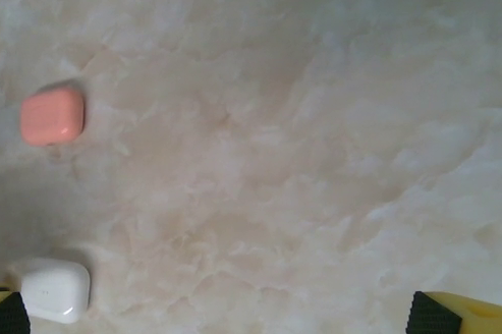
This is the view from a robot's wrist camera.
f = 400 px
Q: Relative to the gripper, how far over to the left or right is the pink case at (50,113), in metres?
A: left 0.132 metres
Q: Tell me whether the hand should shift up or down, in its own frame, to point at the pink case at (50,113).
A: down
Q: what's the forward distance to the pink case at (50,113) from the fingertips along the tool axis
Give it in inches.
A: around 9.2 inches
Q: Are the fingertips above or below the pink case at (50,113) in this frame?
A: below
